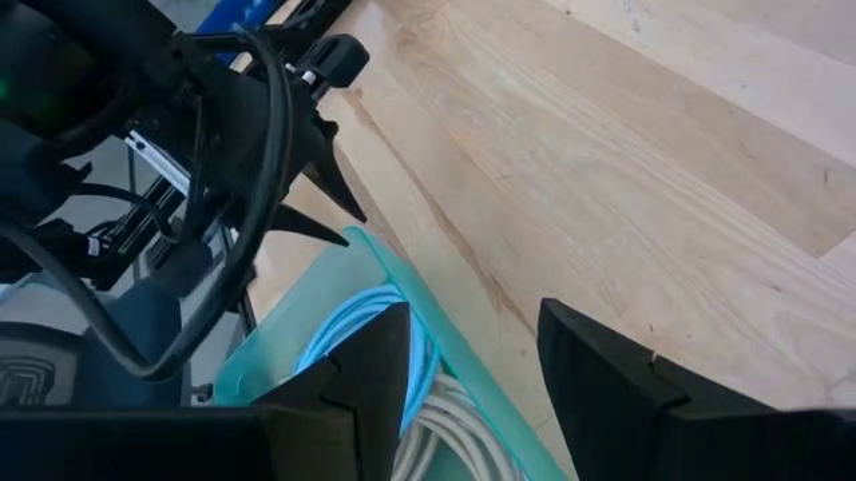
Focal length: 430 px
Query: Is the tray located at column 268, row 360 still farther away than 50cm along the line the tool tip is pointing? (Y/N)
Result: N.
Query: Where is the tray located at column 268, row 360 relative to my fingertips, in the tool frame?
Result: Left by 6.0in / down by 6.8in / forward by 8.7in.
